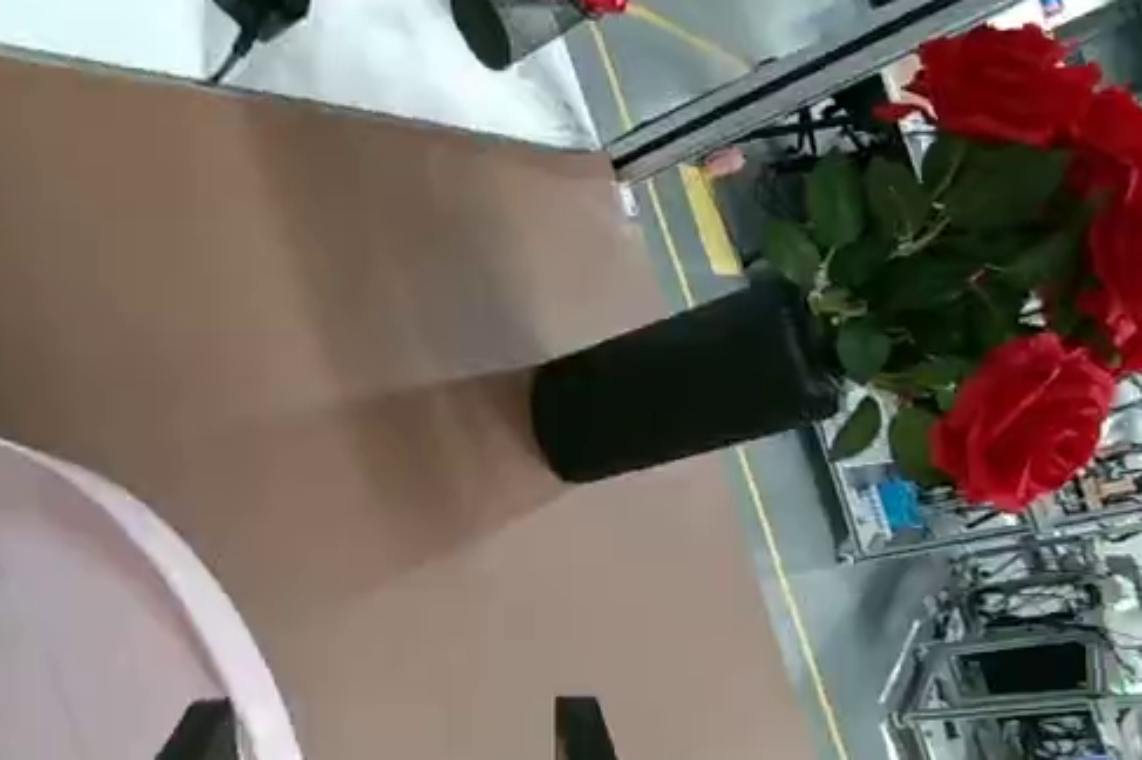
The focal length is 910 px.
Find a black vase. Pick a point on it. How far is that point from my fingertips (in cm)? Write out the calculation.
Where the fingertips would meet: pixel (403, 728), depth ≈ 15.6 cm
Black vase: pixel (739, 369), depth ≈ 55.3 cm
Forward = object depth - fingertip depth = 55.3 - 15.6 = 39.7 cm
Right of the fingertips ≈ 18.3 cm
Down from the fingertips ≈ -7.9 cm
Distance = √(forward² + right² + down²) = √(39.7² + 18.3² + (-7.9)²) = 44.4 cm
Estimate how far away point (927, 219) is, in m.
0.505
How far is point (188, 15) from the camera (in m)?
0.489
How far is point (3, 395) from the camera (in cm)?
34.7
